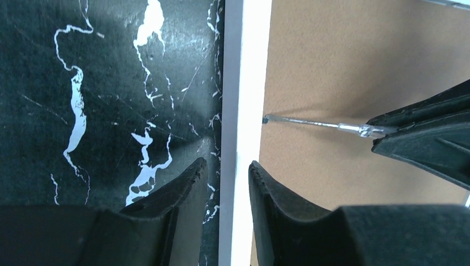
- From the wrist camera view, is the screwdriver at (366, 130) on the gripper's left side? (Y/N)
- N
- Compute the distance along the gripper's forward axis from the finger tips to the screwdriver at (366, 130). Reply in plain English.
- Something like 2.6 cm.
